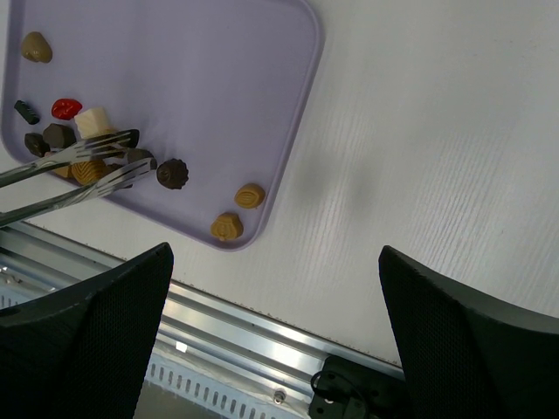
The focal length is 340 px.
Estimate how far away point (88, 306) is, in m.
0.084
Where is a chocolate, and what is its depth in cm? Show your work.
Location: (171, 172)
Edge pixels: (156, 174), (188, 174)
Size in the image = 188 - 156 = 32 px
True size ≈ 2.8 cm
Distance = focal length × true size / size in the image = 340 × 2.8 / 32 = 29.7 cm
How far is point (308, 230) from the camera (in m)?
0.300
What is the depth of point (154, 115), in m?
0.318
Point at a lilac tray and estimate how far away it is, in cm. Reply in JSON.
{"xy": [210, 76], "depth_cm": 29.7}
